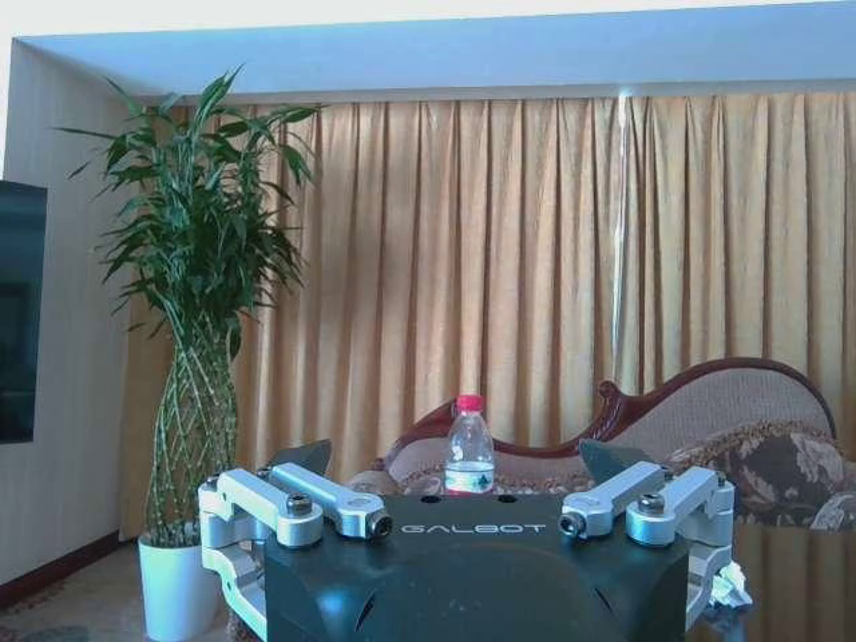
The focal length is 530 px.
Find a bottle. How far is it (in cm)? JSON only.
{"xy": [468, 446], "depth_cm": 66.1}
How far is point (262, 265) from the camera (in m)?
2.213
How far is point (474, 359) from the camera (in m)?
2.610
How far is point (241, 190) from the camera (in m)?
2.202
